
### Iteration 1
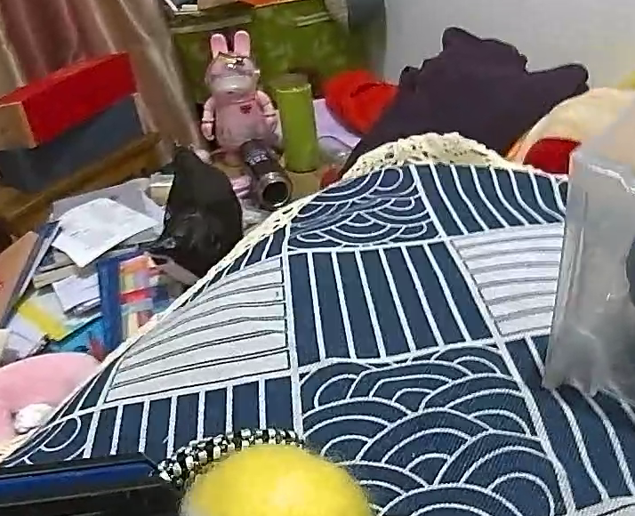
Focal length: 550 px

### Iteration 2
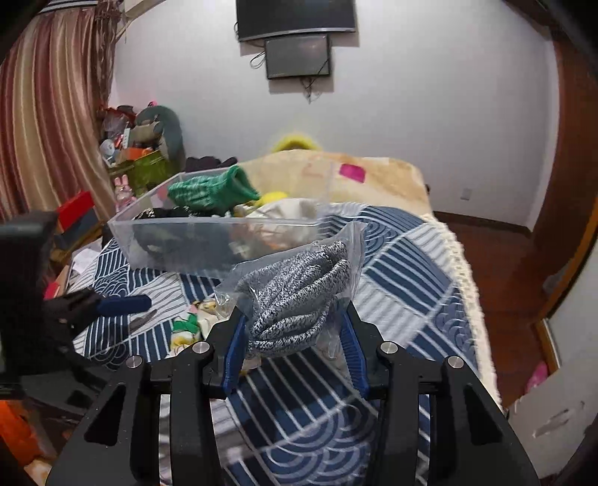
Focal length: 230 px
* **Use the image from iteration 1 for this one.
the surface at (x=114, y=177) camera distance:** 100 centimetres.
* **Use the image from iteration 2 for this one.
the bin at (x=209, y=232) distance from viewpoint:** 19 centimetres.
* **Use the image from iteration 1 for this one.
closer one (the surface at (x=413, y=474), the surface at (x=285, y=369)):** The surface at (x=413, y=474).
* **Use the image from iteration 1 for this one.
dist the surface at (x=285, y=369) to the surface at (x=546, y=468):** 9 centimetres.
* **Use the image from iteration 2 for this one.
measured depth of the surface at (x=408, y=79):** 101 centimetres.
